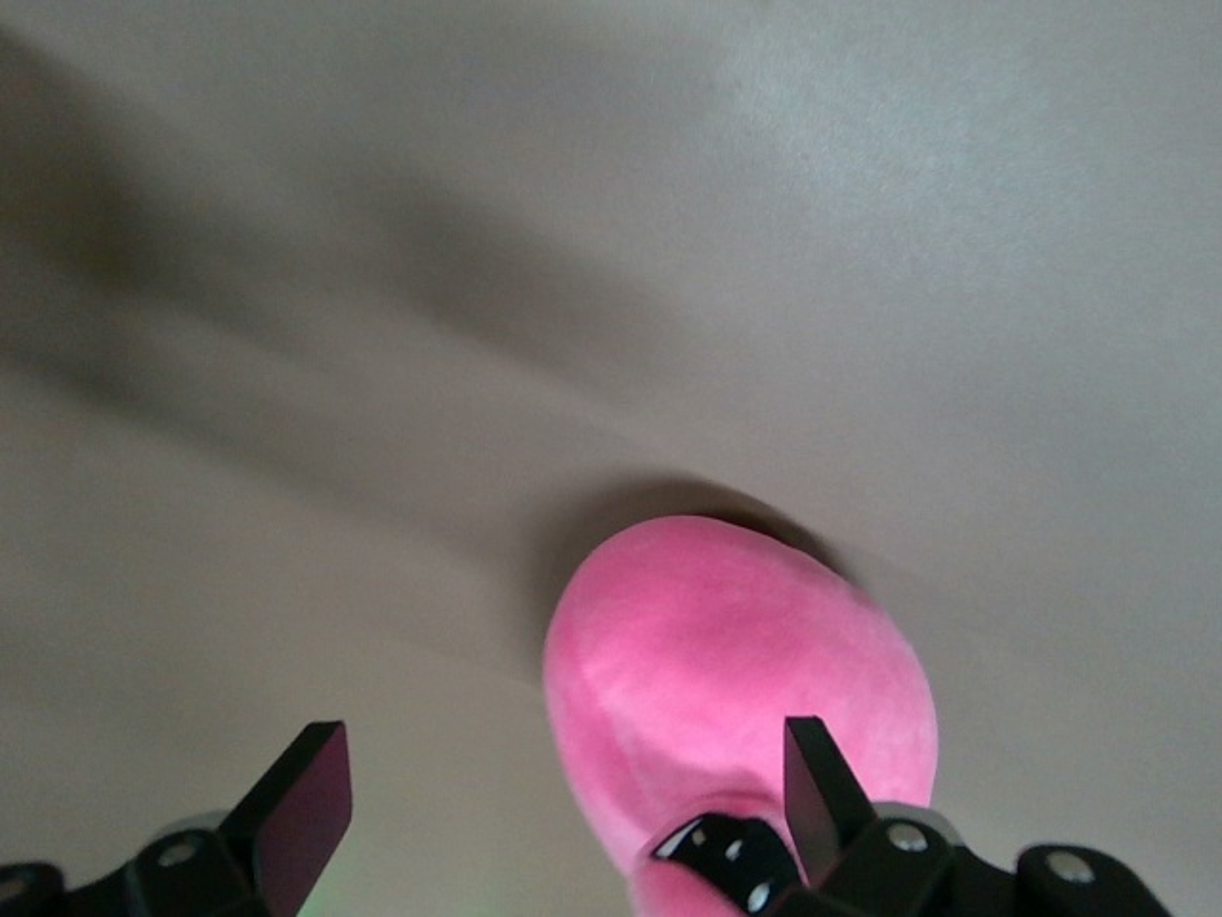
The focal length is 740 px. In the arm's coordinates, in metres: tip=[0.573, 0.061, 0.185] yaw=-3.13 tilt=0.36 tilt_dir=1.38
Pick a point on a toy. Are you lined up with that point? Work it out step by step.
Toy: pixel (737, 669)
Going straight down, the gripper lands at: (616, 412)
Gap right in the image: about 0.048 m
Gap up in the image: about -0.056 m
Image right, in the arm's axes = (cos(yaw), sin(yaw)) = (cos(-3.13), sin(-3.13)) = (-1.000, -0.012)
Image up, in the arm's axes = (-sin(yaw), cos(yaw)) = (0.012, -1.000)
Move = gap right * image right + gap up * image up = 0.048 * (-1.000, -0.012) + (-0.056) * (0.012, -1.000) = (-0.049, 0.055) m
New position = tip + move = (0.573, 0.061) + (-0.049, 0.055) = (0.524, 0.116) m
Length of the move = sqrt((-0.049)^2 + 0.055^2) = 0.074 m
Lined up (within 0.02 m)? 0.074 >= 0.02, so no
